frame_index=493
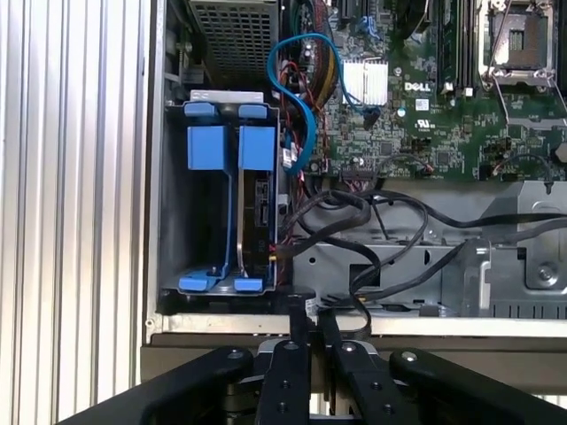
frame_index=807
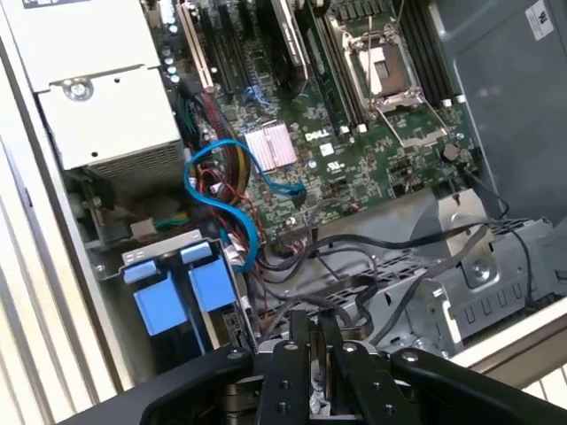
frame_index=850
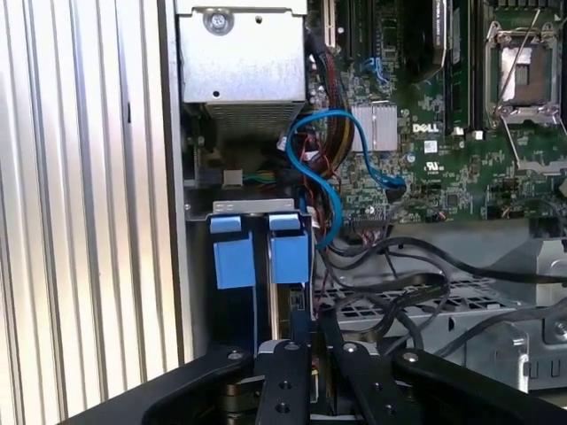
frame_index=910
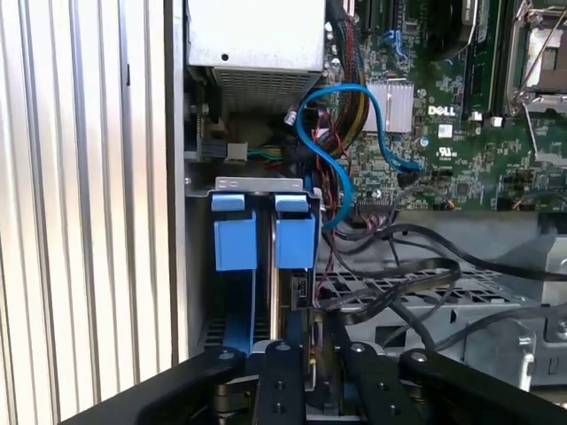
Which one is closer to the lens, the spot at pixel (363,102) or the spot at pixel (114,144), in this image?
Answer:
spot at pixel (363,102)
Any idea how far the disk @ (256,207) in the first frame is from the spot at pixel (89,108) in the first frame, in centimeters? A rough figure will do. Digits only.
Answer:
26
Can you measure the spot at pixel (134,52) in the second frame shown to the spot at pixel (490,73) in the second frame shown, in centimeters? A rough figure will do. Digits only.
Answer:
37
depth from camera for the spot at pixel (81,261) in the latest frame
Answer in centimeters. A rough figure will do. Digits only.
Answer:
32
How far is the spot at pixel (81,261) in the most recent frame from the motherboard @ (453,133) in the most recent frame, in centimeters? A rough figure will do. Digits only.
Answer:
37
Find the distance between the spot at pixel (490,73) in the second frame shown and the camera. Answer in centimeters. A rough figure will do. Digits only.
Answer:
38
